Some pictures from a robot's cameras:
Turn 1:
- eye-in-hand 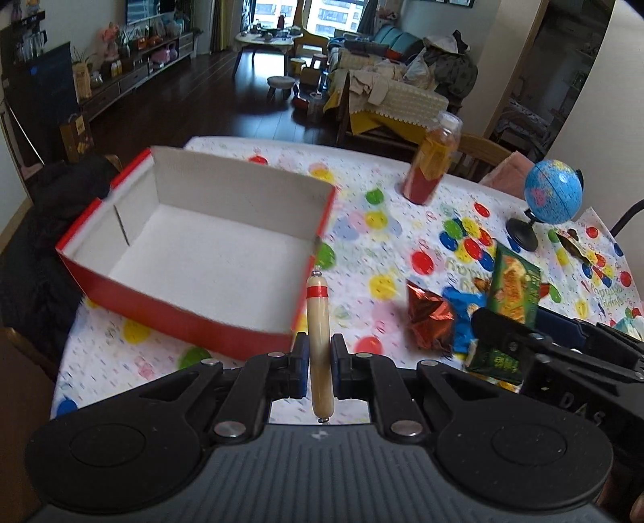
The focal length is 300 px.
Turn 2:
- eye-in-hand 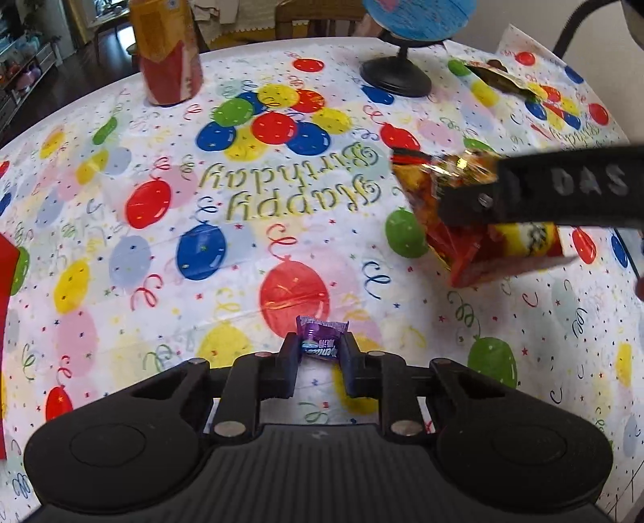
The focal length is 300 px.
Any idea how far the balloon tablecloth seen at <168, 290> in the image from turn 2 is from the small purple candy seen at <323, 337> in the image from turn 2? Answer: 0.11 m.
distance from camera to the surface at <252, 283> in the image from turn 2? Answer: 0.19 m.
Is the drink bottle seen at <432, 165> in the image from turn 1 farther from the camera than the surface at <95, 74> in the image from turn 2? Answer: No.
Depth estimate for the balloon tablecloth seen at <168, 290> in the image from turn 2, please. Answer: 0.19 m.
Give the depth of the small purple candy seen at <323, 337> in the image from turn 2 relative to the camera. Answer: 0.15 m.
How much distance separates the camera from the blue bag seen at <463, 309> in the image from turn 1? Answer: 0.39 m.
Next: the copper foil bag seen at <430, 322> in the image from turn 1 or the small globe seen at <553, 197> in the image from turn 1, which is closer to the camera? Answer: The copper foil bag.
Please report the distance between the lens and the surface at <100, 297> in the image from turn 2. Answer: 0.18 m.
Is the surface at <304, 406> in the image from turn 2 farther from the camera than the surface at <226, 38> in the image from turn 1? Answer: No.
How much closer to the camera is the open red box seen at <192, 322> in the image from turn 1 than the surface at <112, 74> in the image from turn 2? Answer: 1.51 m.
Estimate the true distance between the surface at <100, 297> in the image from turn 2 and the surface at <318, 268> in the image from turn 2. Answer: 0.16 m.
